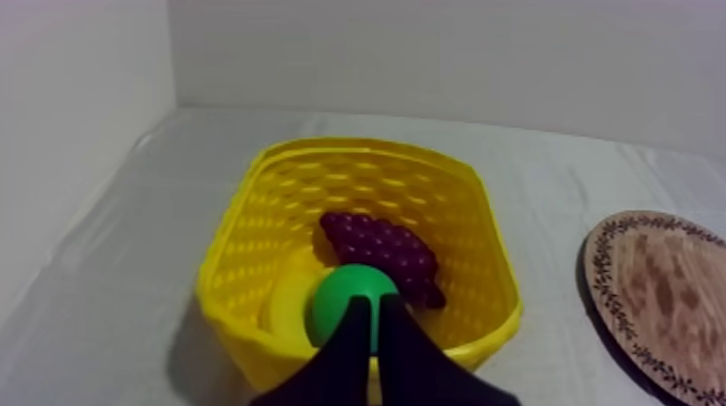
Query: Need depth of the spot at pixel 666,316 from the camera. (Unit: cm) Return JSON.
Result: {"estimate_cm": 34.4}
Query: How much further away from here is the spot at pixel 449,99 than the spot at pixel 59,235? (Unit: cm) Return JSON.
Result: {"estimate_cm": 27.0}
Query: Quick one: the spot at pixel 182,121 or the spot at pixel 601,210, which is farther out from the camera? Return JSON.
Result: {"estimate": "spot at pixel 182,121"}
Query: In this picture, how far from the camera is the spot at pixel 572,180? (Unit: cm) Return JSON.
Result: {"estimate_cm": 55.0}
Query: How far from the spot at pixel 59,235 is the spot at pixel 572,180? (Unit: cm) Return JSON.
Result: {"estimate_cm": 67.0}
